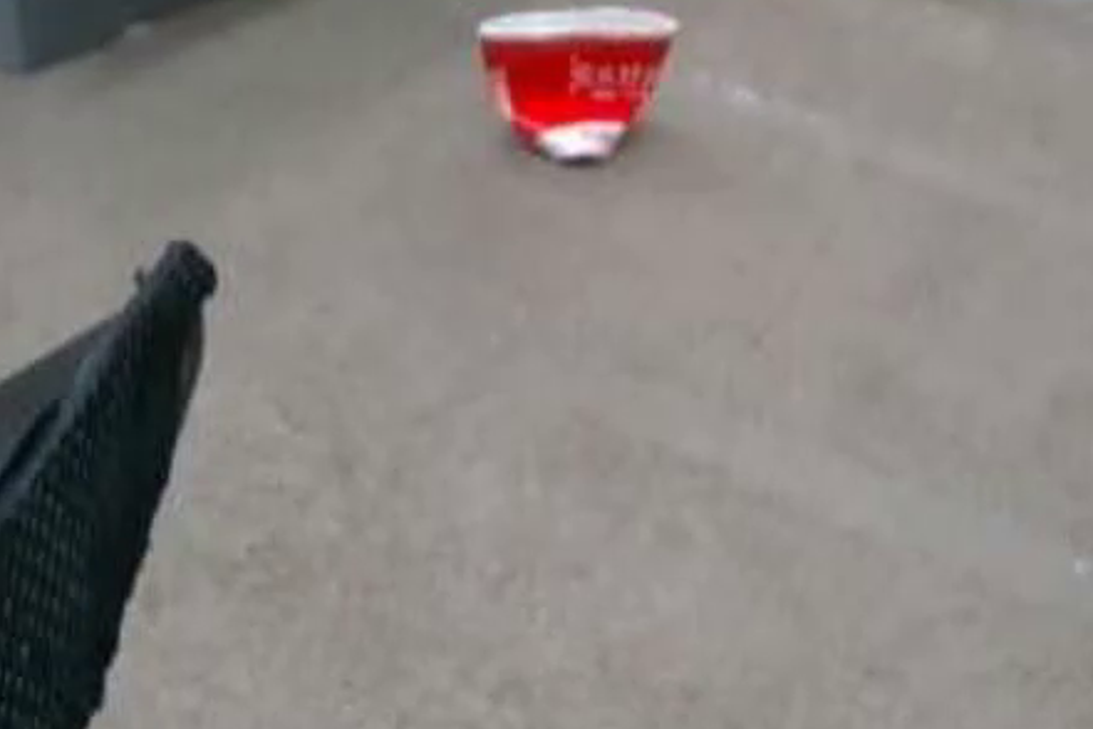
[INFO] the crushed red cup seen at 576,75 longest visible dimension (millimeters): 133
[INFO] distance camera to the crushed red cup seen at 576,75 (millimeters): 958
